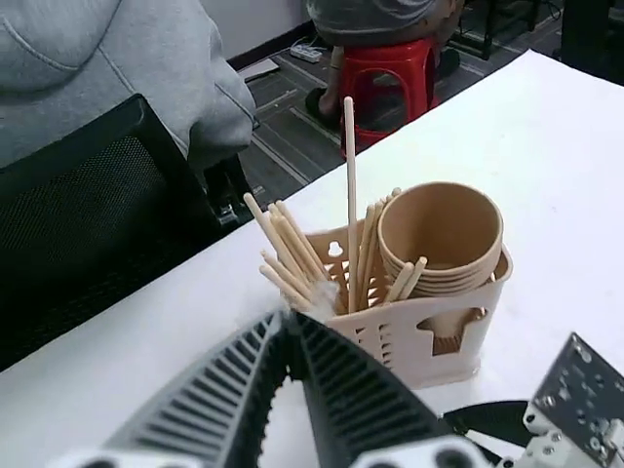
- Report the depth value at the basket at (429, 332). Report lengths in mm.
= 311
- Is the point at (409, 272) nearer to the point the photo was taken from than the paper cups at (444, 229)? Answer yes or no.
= yes
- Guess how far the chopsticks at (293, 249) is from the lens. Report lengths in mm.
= 312
